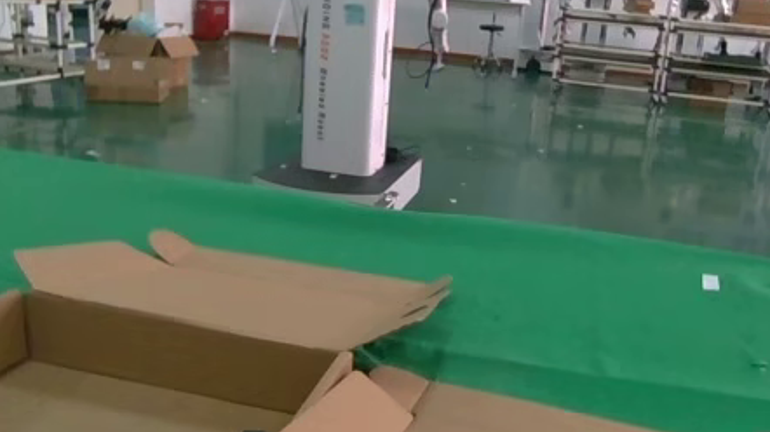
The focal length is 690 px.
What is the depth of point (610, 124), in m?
5.09
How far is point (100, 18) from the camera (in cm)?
514.3
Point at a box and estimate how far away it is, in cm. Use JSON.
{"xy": [133, 70], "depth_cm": 477.6}
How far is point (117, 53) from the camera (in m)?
4.83
